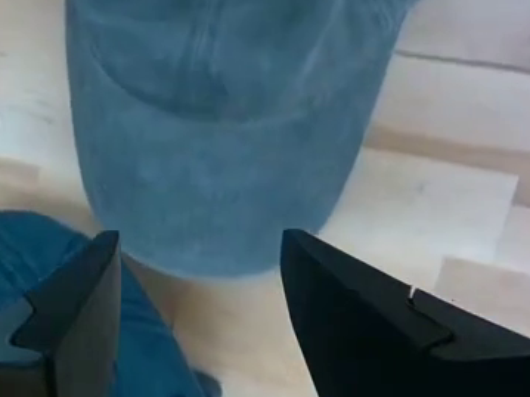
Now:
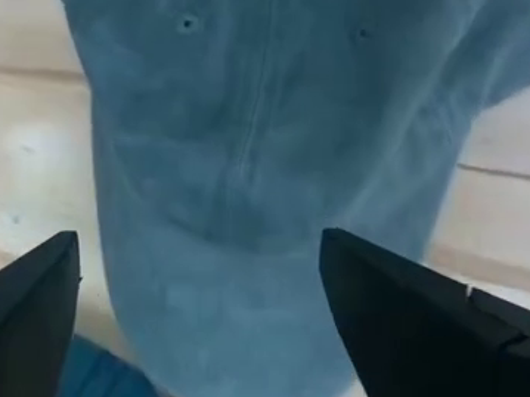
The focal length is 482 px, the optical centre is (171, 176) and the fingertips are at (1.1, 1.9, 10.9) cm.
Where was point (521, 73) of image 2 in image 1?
out of view
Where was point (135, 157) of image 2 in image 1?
[108, 38]
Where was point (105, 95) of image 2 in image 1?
out of view
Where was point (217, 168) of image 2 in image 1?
[182, 45]
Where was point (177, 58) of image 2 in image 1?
out of view
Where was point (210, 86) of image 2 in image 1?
out of view
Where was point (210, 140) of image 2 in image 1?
[175, 19]
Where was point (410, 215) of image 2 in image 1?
[353, 96]
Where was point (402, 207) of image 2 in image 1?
[345, 85]
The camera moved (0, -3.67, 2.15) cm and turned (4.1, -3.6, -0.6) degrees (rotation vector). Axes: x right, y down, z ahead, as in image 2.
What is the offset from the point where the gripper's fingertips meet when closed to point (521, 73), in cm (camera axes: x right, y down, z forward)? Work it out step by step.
Same point in image 1: out of view, so can't triangulate
Depth: about 17.0 cm
Right of the camera: about 12.5 cm
Down from the camera: about -3.7 cm
Offset = (right, down, depth) - fingertips = (12.5, -3.7, 17.0) - (1.1, 1.9, 10.9) = (11.4, -5.6, 6.1) cm
If I closed now, would that point be between the fingertips? no
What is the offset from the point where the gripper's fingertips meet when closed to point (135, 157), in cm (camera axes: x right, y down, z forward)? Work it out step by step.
Same point in image 1: (108, 38)
Lens distortion: small
Corrected for the turn = (108, 38) rotated by (-4.1, 3.6, 0.6) degrees = (141, 75)
Disparity in y = 75 - 157 = -82 px
Pixels from centre = 75 - 176 = -101 px
Depth = (focal length * move down - pixels from centre * move ahead) / disparity = (482 * (-3.67) - (-101) * 2.15) / (-82) = (-1768.94 - (-217.15)) / (-82) = -1551.79 / (-82) = 18.9 cm
Right of the camera = (x - centre x) * depth / focal length = (135 - 171) * 18.9 / 482 = -1.4 cm
Down from the camera = (y - centre y) * depth / focal length = (157 - 176) * 18.9 / 482 = -0.7 cm
Offset = (right, down, depth) - fingertips = (-1.4, -0.7, 18.9) - (1.1, 1.9, 10.9) = (-2.5, -2.6, 8.0) cm
If I closed now, would that point be between the fingertips? no
